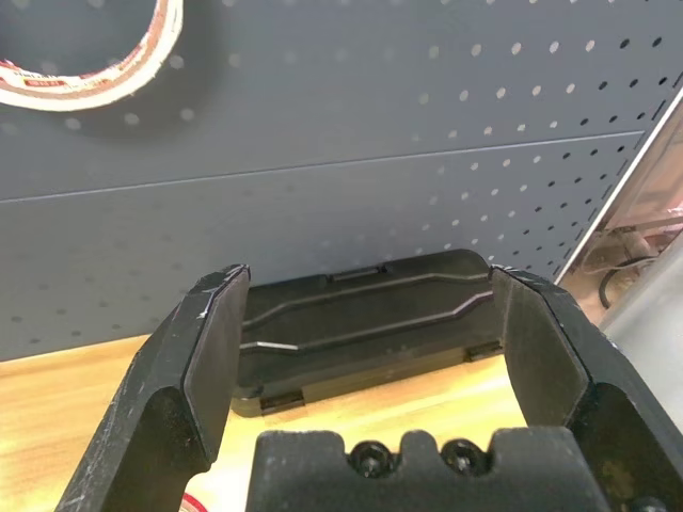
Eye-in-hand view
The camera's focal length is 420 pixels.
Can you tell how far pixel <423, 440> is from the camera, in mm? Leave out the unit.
60

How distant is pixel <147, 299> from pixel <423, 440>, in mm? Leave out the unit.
255

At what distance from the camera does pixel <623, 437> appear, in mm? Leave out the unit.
71

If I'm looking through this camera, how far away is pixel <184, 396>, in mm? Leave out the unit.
79

